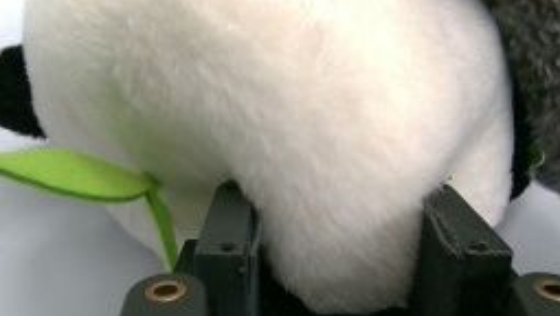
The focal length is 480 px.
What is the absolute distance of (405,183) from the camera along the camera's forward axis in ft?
0.274

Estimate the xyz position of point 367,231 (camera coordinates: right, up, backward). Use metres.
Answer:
(0.015, -0.013, -0.083)

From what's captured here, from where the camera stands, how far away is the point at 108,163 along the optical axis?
0.351 feet

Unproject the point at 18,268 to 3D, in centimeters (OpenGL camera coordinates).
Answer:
(-8.0, -3.4, -14.5)

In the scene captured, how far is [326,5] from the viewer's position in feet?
0.304

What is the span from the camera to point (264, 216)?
0.087m

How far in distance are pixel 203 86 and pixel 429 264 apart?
1.95 inches

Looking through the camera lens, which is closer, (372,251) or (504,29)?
(372,251)

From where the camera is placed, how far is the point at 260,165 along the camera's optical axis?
0.085 metres

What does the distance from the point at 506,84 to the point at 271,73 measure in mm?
69

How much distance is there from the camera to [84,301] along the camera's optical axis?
0.147 metres

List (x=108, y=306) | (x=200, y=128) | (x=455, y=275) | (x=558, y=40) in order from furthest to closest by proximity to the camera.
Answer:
(x=108, y=306), (x=558, y=40), (x=200, y=128), (x=455, y=275)

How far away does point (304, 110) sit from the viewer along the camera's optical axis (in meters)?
0.087

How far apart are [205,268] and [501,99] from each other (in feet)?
0.293

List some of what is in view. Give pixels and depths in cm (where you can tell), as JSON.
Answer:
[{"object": "soft white-and-black plush panda toy", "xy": [264, 91], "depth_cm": 8.3}, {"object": "green felt leaf", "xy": [64, 176]}]

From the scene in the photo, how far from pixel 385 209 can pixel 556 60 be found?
0.218ft

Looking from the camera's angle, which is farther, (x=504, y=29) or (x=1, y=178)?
(x=1, y=178)

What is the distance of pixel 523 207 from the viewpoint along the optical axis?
0.258 metres
